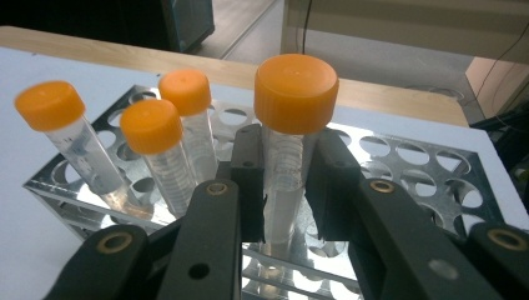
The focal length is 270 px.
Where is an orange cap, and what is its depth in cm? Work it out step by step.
Position in the image: (296, 79)
Edge pixels: (255, 94), (336, 94)
Size in the image = 336 − 255 = 81 px
True size ≈ 1.8 cm
Depth = focal length × true size / size in the image = 270 × 1.8 / 81 = 6.0 cm
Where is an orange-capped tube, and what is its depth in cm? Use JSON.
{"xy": [149, 121], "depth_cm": 9.6}
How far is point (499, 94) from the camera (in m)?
1.36
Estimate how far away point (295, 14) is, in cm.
133.6
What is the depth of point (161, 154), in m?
0.10
